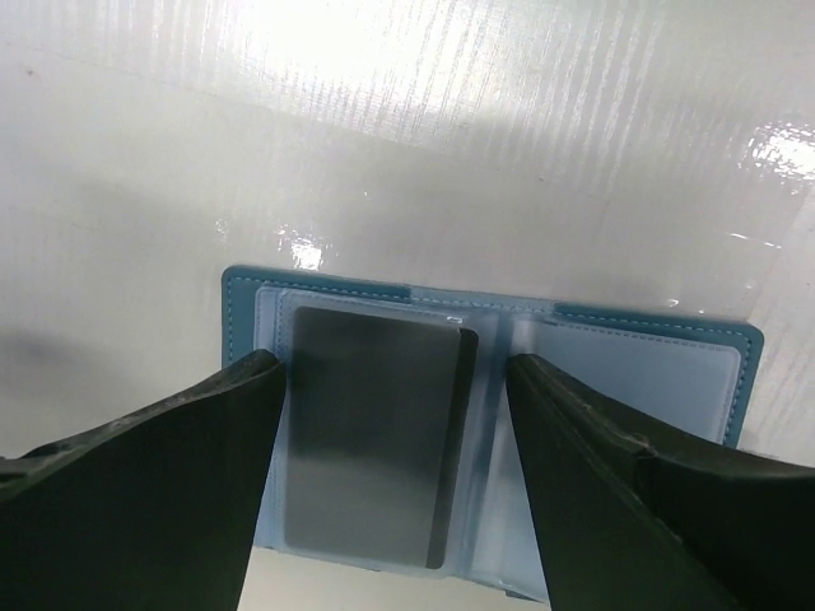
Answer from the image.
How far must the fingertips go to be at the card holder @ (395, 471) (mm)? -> 40
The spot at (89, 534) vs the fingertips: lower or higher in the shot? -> lower
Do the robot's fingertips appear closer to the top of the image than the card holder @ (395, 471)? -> yes
